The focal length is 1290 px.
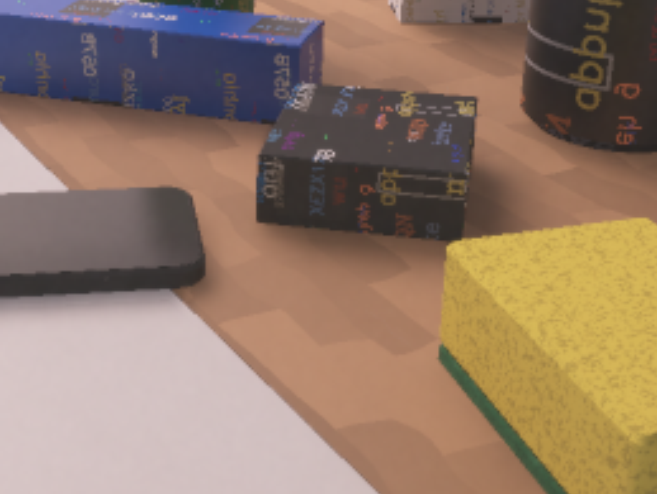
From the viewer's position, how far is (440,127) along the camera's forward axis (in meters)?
0.492

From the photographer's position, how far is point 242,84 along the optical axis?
560mm

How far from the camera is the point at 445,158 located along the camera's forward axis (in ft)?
1.524

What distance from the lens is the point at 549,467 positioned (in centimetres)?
32.9

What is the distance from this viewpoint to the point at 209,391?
0.372 m

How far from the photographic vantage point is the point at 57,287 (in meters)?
0.416

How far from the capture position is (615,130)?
54.1 centimetres

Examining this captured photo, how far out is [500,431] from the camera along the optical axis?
13.93 inches
